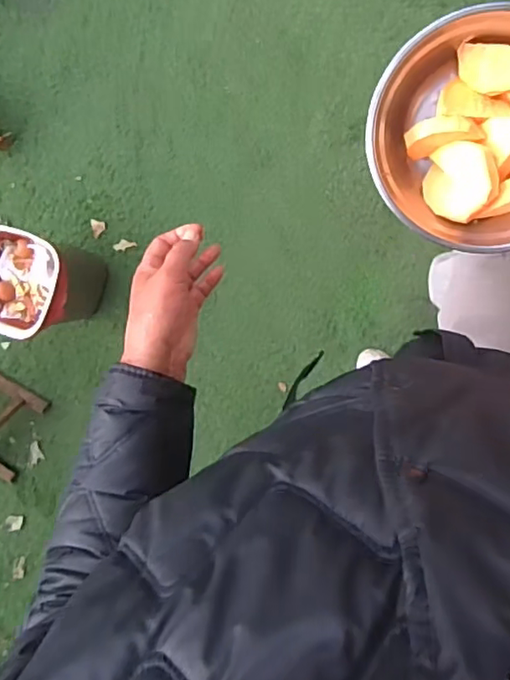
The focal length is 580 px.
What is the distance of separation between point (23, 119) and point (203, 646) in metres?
1.647

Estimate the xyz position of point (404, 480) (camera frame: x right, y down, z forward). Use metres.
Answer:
(0.065, 0.059, 0.259)

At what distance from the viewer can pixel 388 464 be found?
27.3cm

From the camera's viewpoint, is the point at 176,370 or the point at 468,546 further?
the point at 176,370

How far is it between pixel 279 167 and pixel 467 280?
0.706m

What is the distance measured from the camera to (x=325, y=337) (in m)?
1.451

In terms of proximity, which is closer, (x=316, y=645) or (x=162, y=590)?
(x=316, y=645)

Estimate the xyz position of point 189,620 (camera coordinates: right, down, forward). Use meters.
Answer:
(-0.024, 0.106, 0.239)

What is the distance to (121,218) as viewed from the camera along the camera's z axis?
1.553m

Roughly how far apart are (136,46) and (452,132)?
1252 mm

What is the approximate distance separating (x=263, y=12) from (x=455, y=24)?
108.4 centimetres

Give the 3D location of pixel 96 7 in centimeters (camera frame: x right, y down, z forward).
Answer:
(-43.3, -91.4, 150.0)

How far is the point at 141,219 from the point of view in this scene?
1547mm

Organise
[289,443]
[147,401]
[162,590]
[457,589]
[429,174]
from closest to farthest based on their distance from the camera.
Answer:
[457,589] → [162,590] → [289,443] → [147,401] → [429,174]

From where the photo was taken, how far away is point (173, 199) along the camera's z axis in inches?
59.90

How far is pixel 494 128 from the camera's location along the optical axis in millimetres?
509

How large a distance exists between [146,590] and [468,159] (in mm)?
448

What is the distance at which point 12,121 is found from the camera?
157.4cm

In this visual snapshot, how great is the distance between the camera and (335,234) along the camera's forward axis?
1427 mm

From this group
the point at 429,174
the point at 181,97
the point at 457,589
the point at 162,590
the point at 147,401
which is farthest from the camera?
the point at 181,97

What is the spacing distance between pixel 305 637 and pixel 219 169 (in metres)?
1.378

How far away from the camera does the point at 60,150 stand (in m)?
1.565

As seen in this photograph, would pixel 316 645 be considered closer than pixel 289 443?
Yes
